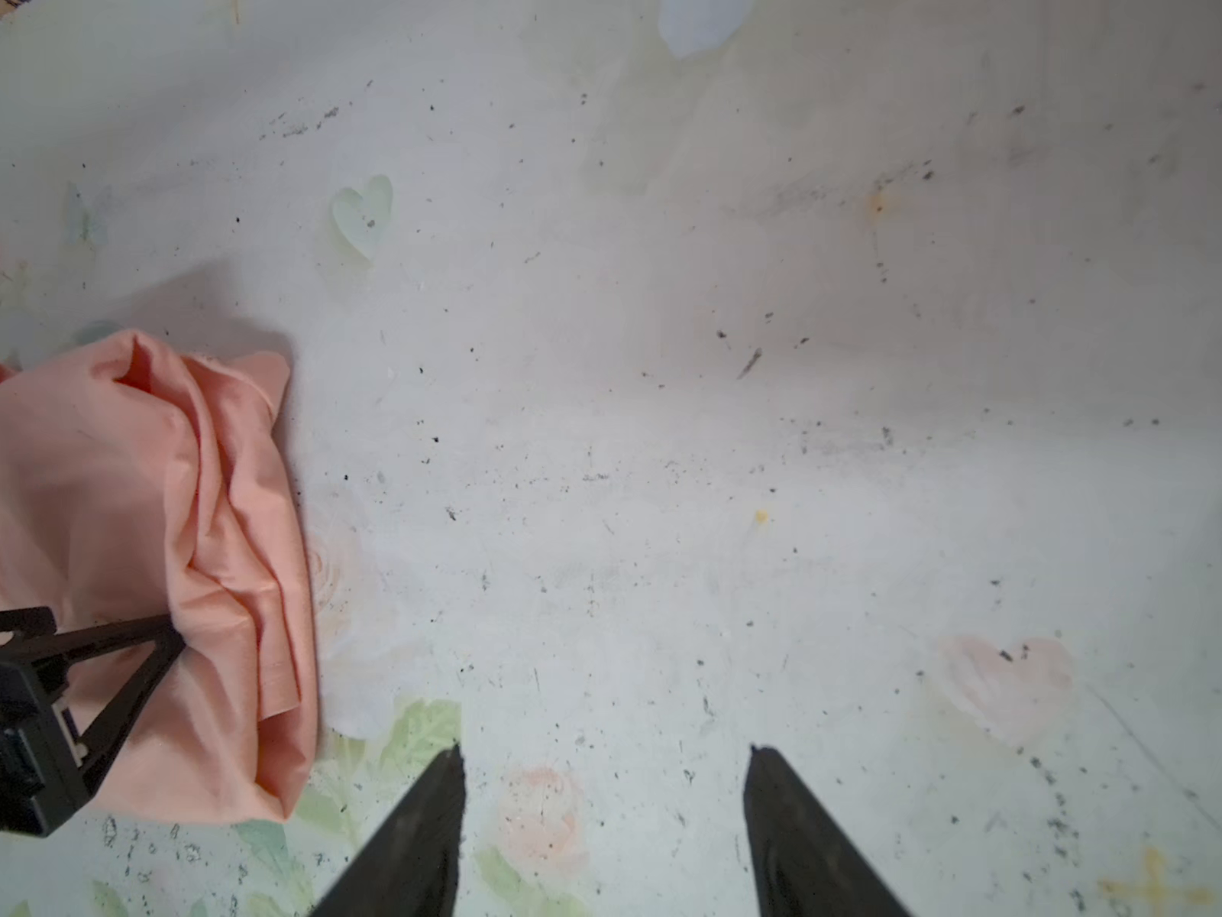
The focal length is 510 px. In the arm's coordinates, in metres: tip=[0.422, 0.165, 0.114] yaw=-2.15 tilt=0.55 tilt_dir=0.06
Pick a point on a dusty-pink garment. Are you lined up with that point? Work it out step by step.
Dusty-pink garment: pixel (103, 475)
Spot straight below the gripper: (695, 618)
Gap right in the picture ≈ -0.299 m
Gap up in the picture ≈ 0.050 m
Picture right, in the arm's axes = (cos(yaw), sin(yaw)) = (cos(-2.15), sin(-2.15)) = (-0.547, -0.837)
Picture up, in the arm's axes = (-sin(yaw), cos(yaw)) = (0.837, -0.547)
Move = gap right × picture right + gap up × picture up = -0.299 × (-0.547, -0.837) + 0.050 × (0.837, -0.547) = (0.205, 0.223) m
Goal = tip + move = (0.422, 0.165) + (0.205, 0.223) = (0.627, 0.388) m
Length of the move = √(0.205² + 0.223²) = 0.303 m
Lined up (within 0.02 m)? 0.303 ≥ 0.02, so no
